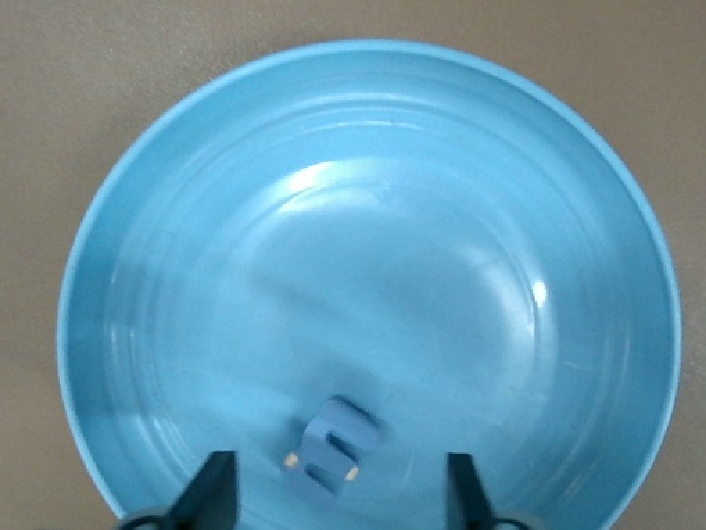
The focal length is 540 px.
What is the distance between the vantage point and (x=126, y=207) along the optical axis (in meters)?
0.17

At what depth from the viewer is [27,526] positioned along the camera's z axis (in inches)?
8.23

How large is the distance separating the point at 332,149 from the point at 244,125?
29 millimetres

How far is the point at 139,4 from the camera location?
18.1 cm

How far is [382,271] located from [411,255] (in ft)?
0.04

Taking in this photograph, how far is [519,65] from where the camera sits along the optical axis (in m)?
0.18

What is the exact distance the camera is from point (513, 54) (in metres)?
0.18

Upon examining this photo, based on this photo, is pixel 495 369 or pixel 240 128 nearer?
pixel 240 128

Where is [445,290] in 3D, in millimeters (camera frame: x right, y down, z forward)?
(33, 9, 190)

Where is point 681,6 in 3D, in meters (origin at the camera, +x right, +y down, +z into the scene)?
(0.110, -0.087, 0.179)

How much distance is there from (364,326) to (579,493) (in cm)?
9.8

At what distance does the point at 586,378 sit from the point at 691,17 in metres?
0.13

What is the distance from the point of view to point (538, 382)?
0.19 m

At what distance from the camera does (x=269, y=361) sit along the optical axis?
194 mm

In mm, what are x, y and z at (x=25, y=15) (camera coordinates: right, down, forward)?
(-106, -81, 182)

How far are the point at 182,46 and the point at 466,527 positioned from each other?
0.17m

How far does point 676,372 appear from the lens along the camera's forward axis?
0.17 meters

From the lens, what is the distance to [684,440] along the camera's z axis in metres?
0.20

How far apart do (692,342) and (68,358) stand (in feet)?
0.72
